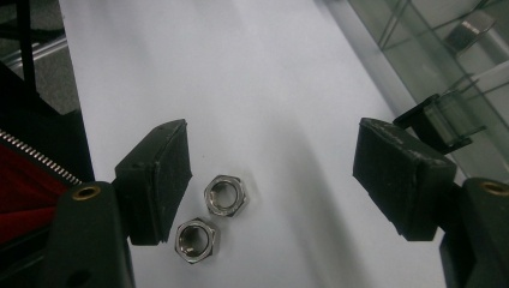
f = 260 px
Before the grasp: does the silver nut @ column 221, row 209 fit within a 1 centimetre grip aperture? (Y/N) N.
